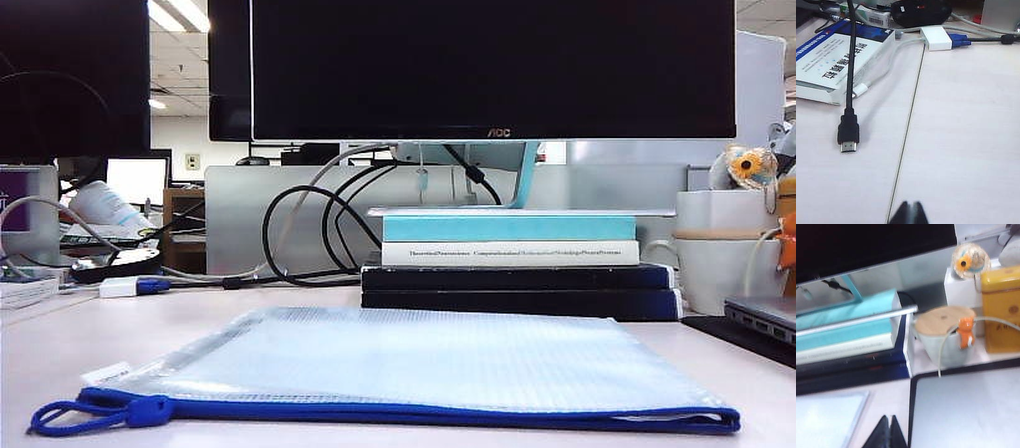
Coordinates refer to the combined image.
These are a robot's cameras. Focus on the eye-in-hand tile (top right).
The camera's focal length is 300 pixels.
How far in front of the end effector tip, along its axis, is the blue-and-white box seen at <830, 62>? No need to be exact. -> ~281 millimeters
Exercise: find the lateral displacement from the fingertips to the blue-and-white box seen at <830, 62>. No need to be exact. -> left 132 millimeters
